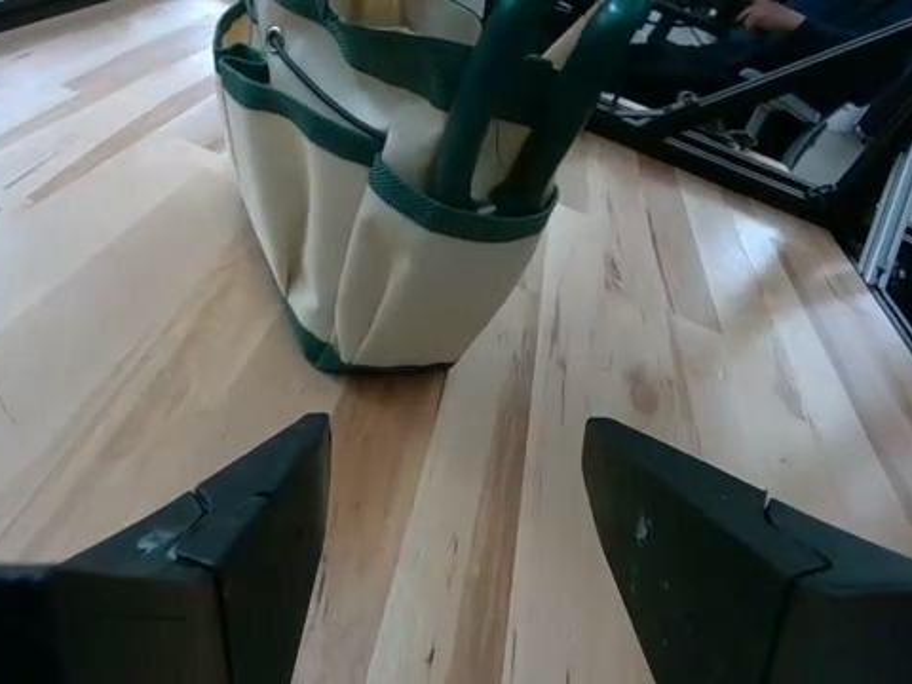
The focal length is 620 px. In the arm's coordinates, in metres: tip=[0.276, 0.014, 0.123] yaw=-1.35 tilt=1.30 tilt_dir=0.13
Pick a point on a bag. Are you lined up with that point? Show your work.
Bag: at (363, 228)
Spot straight below the gripper: below the image
Error right in the image ~ -0.017 m
Error up in the image ~ 0.128 m
Image right, in the arm's axes = (cos(yaw), sin(yaw)) = (cos(-1.35), sin(-1.35)) = (0.219, -0.976)
Image up, in the arm's axes = (-sin(yaw), cos(yaw)) = (0.976, 0.219)
Move = error right * image right + error up * image up = -0.017 * (0.219, -0.976) + 0.128 * (0.976, 0.219) = (0.121, 0.045) m
Goal = tip + move = (0.276, 0.014) + (0.121, 0.045) = (0.397, 0.059) m
Length of the move = sqrt(0.121**2 + 0.045**2) = 0.129 m
Lined up (within 0.02 m)? 0.129 >= 0.02, so no
